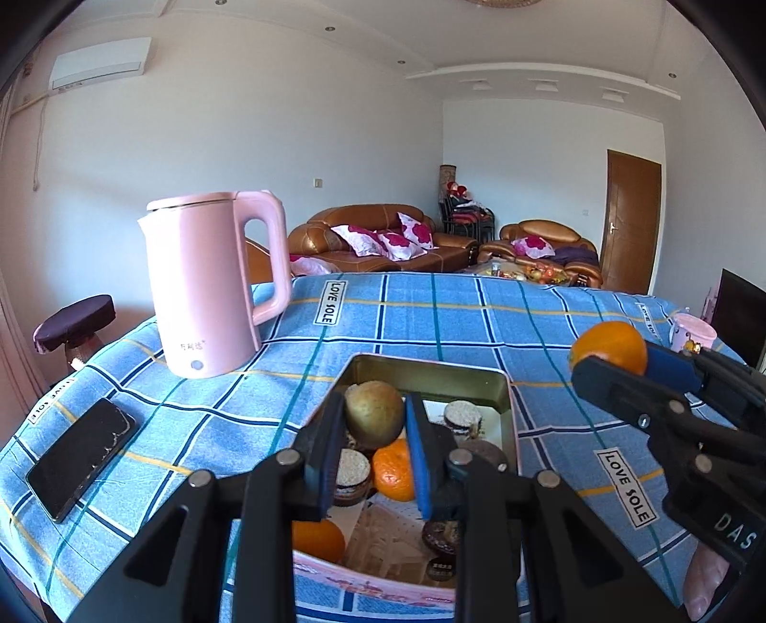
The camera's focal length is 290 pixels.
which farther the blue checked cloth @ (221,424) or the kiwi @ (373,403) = The blue checked cloth.
